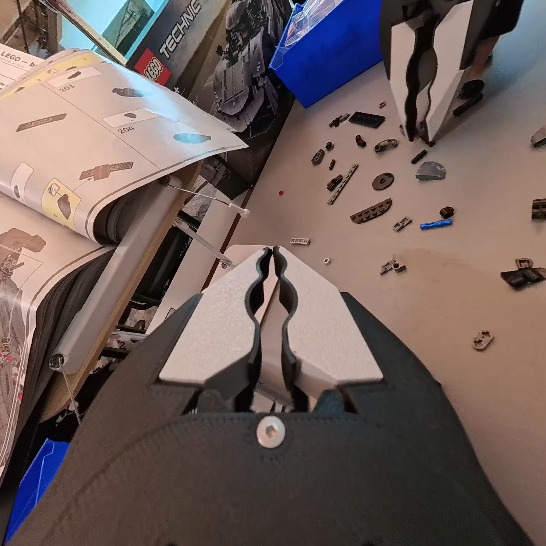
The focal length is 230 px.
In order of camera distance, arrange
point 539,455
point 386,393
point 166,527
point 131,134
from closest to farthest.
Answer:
point 166,527 → point 386,393 → point 539,455 → point 131,134

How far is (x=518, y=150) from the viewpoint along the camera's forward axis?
0.642 feet

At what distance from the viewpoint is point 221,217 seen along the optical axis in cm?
53.0

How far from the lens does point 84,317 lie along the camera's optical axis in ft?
0.66

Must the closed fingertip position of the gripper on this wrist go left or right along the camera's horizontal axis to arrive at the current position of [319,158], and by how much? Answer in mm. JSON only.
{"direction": "right", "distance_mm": 75}

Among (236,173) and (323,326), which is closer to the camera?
(323,326)

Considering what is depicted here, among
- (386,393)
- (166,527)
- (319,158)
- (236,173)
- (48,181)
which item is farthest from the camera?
(236,173)

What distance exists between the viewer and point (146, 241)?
23.1 cm

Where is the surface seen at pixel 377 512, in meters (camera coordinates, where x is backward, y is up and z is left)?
(-0.039, -0.041, -0.018)

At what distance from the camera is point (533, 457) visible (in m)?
0.13

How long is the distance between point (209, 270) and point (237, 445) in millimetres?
437

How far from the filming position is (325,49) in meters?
0.38

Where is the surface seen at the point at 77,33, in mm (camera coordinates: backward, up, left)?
(-4573, 4771, 3908)

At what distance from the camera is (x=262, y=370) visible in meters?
0.27

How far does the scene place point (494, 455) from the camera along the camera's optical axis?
0.14 metres

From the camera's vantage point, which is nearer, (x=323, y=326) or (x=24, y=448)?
(x=323, y=326)

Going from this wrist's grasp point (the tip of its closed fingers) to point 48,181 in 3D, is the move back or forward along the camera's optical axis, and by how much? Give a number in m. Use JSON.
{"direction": "forward", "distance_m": 0.043}

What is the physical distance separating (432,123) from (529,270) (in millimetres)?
167

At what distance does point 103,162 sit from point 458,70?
1.033 feet

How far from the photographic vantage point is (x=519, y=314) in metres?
0.15

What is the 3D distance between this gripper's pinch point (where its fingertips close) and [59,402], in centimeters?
24.2

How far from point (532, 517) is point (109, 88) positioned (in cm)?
48.3

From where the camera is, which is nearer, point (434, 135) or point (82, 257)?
point (82, 257)

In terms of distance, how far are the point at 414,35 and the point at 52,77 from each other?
36.9 centimetres

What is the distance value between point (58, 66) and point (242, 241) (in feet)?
1.00

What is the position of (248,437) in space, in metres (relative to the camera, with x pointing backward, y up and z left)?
(-0.048, -0.035, 0.005)

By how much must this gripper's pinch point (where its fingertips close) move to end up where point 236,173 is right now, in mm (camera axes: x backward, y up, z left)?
(-315, 188, 74)
